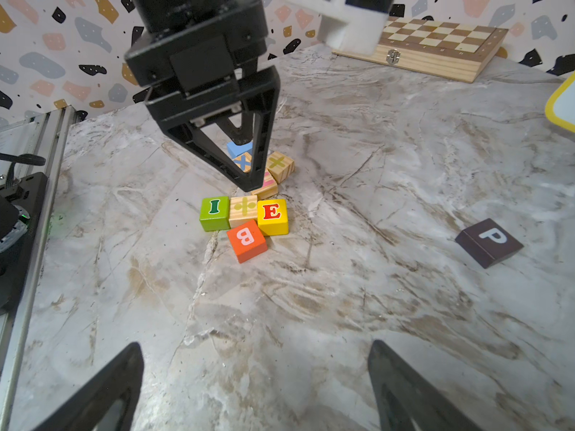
Operator: What is the forward (approach-axis) distance from the jaw tips to the wood block located at (245, 237) (millimetres)? Roughly is fine.
Robot: 133mm.
Operator: Can you confirm the jaws are lined up with the wood block located at (245, 237) to within 50mm?
Robot: Yes.
Operator: In the direction the gripper is pointing, how far off is the plain-wood cube located at (243, 205) (millimetres)? Roughly is fine.
Robot: 167mm.
